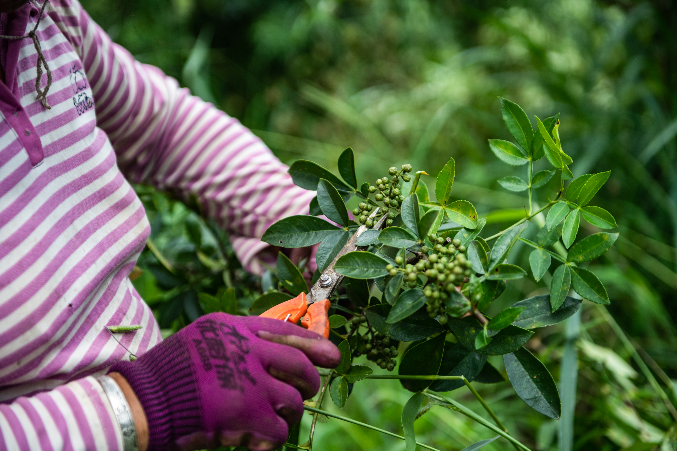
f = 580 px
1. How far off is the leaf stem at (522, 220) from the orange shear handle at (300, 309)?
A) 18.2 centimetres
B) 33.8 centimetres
A
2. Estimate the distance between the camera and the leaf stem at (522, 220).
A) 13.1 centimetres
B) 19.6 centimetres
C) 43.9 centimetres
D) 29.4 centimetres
C
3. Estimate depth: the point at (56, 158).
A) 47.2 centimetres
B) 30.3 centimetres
A
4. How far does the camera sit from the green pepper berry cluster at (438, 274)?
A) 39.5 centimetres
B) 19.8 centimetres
A
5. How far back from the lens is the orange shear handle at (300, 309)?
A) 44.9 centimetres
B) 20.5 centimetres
A
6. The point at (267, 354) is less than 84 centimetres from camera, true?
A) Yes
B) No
A
